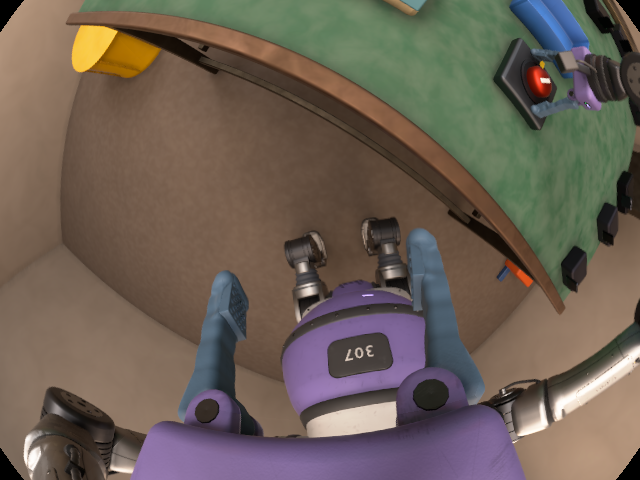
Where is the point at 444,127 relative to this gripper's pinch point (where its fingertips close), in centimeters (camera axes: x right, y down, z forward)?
(18.6, -18.7, 14.6)

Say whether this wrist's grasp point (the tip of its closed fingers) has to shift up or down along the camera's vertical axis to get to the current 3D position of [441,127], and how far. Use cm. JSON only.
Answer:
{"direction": "up", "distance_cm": 18.6}

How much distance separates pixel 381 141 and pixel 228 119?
799 mm

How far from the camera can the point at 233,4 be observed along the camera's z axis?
0.657ft

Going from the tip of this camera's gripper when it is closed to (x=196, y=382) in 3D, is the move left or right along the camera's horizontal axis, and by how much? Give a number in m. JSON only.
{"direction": "left", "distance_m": 0.046}

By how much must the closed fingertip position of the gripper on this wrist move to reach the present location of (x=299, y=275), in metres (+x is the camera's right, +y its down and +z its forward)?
(-0.081, 0.121, 0.754)

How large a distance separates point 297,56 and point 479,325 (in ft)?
7.309

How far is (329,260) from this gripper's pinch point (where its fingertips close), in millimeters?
1209

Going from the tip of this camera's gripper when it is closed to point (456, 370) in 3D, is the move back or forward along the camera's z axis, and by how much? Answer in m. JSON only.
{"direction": "back", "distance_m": 0.086}

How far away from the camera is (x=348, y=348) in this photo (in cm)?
38.6

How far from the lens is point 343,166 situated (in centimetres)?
112.1

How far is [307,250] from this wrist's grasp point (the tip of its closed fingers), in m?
0.771

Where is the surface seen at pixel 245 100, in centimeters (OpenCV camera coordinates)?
(-37.9, -71.0, 97.9)

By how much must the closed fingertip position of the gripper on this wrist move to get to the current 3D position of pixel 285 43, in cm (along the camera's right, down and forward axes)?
(-4.9, -29.4, 10.2)

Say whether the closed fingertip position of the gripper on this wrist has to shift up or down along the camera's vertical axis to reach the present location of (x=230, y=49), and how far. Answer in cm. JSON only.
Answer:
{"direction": "up", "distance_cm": 27.9}

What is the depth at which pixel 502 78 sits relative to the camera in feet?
0.699

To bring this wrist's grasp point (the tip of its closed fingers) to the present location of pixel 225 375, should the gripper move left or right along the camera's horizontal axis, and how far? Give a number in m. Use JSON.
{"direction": "left", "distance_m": 0.038}

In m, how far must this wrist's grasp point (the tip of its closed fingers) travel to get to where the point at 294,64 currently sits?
0.265

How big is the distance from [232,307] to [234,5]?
414 millimetres

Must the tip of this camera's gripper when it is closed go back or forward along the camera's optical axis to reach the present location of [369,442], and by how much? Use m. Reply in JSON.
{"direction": "back", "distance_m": 0.105}
